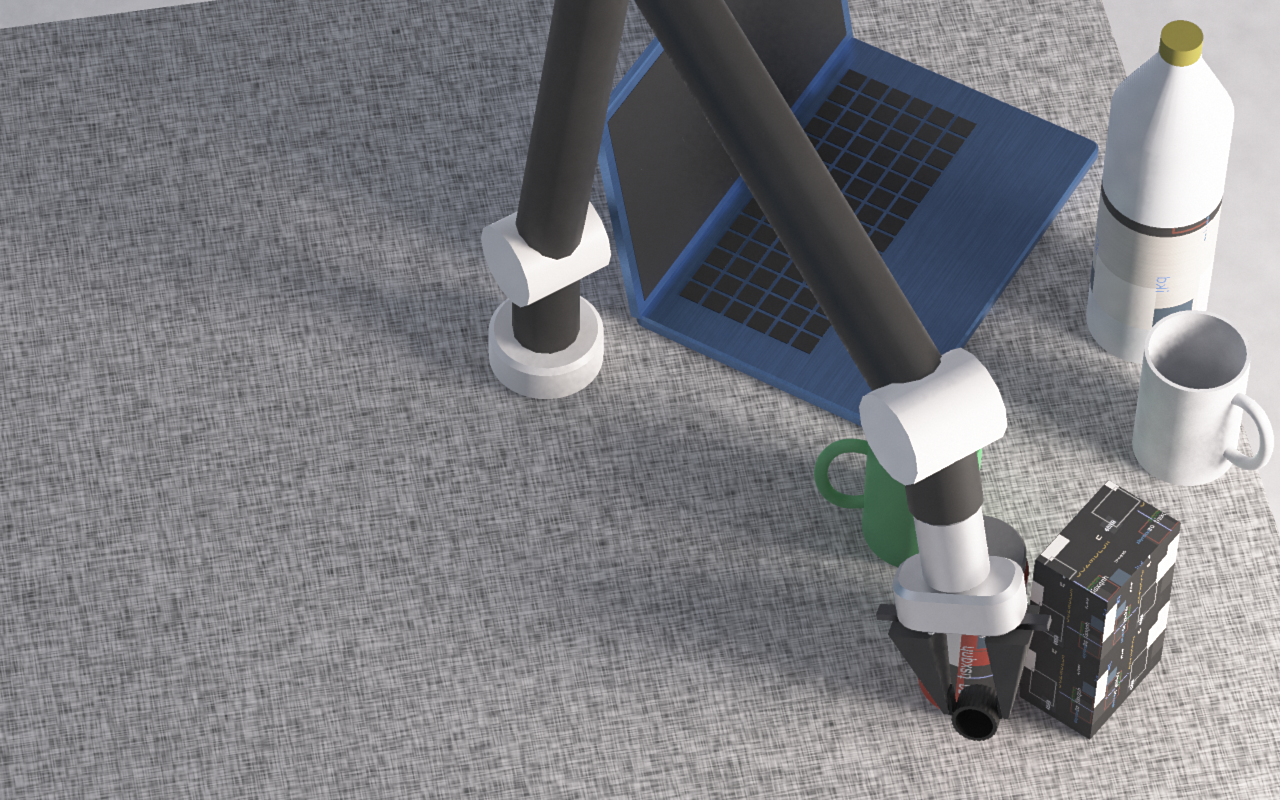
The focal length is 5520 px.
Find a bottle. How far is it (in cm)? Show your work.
Pixel: (1159, 194)
Endpoints: (1101, 183), (1221, 200)
Apparent size = sqrt((1221 - 1101)**2 + (200 - 183)**2) = 121 px
Real size ~ 8.7 cm
Depth = focal length * real size / apparent size = 5520 * 8.7 / 121 = 396.9 cm
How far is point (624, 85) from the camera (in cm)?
397.0
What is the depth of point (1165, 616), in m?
3.870
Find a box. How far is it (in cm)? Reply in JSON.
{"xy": [1100, 608], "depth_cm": 375.4}
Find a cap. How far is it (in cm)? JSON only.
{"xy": [976, 713], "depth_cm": 368.9}
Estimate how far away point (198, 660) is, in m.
3.904
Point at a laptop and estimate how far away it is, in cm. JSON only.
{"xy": [893, 160], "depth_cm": 419.0}
